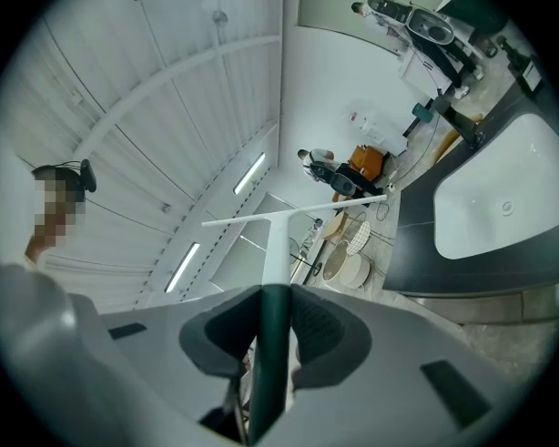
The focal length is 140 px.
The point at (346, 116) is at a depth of 187.3 cm.
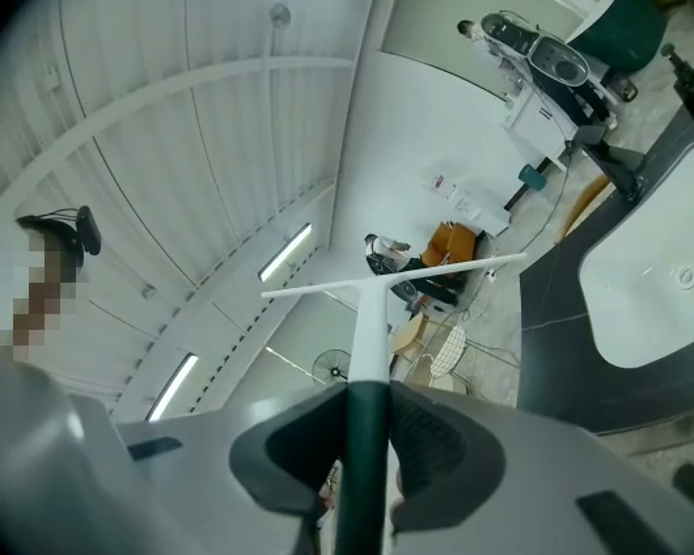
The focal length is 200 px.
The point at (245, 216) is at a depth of 214.7 cm.
